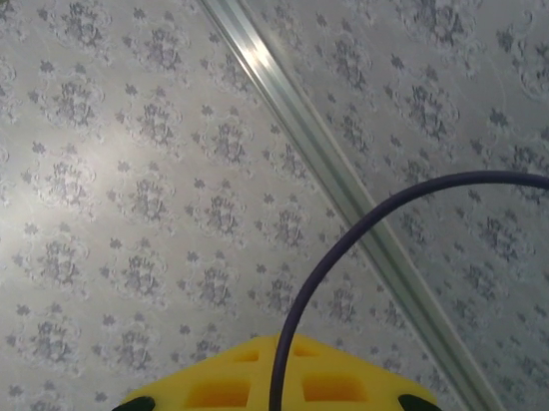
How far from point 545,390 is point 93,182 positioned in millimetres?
554

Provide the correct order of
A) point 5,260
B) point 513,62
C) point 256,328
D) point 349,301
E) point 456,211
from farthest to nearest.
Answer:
point 349,301, point 256,328, point 5,260, point 456,211, point 513,62

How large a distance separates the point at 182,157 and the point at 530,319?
1.310 ft

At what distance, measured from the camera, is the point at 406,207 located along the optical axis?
428mm

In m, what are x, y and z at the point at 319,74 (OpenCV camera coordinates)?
(0.046, -0.135, 0.400)

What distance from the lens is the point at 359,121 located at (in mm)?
396

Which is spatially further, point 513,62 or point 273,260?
point 273,260

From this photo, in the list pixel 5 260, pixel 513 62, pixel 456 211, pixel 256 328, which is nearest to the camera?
pixel 513 62

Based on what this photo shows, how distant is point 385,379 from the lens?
68mm

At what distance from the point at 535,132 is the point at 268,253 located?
1.039ft

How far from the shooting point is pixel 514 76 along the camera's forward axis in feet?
0.760

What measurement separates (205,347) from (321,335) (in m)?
0.153

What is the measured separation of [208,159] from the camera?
18.21 inches

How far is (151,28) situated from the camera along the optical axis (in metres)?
0.440

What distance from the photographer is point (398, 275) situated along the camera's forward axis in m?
0.513

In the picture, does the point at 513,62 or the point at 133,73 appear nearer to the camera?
the point at 513,62

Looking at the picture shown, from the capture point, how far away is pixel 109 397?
1.432ft

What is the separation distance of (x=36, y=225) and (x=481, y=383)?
607mm

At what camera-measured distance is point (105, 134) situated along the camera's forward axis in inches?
16.89

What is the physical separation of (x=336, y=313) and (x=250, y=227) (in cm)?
16.6

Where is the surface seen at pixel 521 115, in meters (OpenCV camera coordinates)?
(0.155, -0.057, 0.244)

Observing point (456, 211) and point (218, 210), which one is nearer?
point (456, 211)

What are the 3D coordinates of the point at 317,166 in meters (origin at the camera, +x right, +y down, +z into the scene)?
(0.053, -0.048, 0.481)
